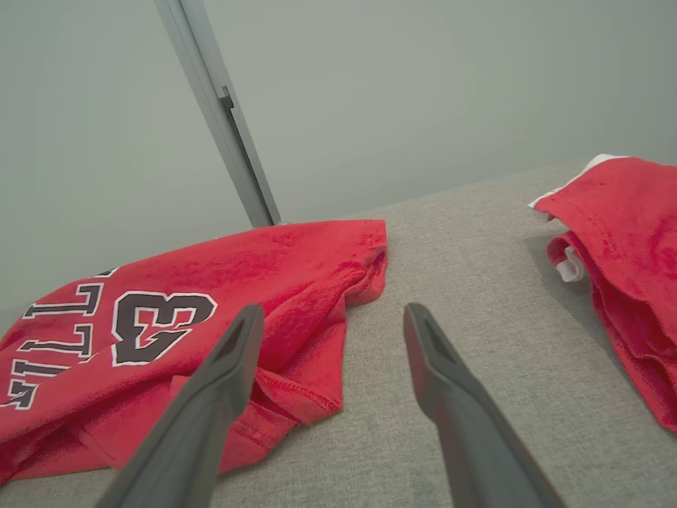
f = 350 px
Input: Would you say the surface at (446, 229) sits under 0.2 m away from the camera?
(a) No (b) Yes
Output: a
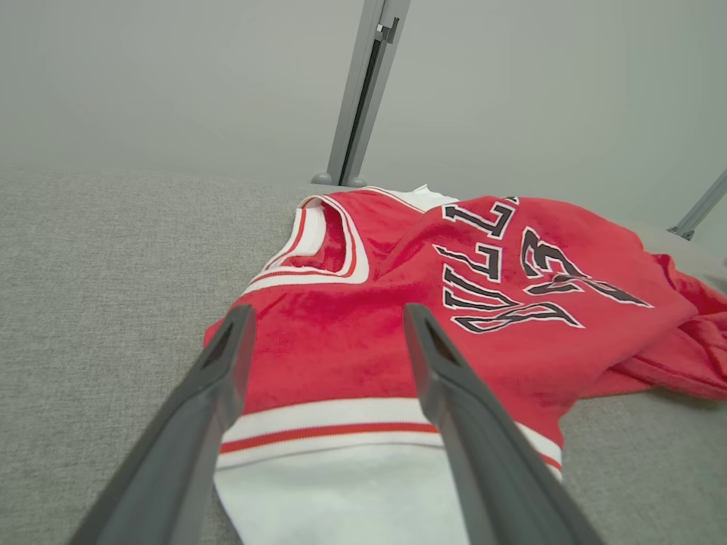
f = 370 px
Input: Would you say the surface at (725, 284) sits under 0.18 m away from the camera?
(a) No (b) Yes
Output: a
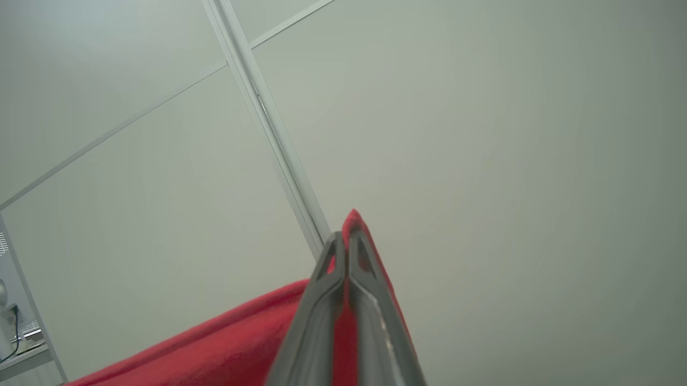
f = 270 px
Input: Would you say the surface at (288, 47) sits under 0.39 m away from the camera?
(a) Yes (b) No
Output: b
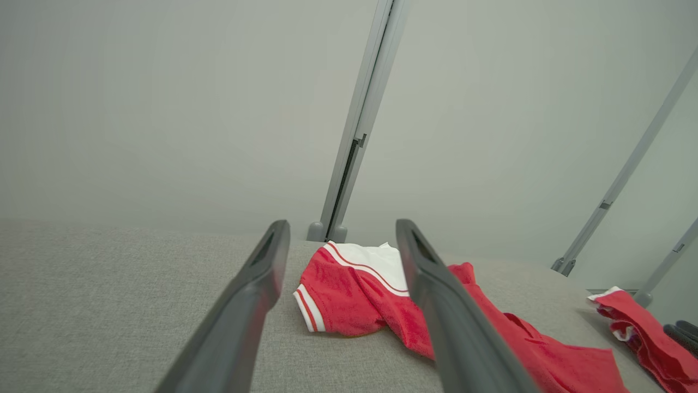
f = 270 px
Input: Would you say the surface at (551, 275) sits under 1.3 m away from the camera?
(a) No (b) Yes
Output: b
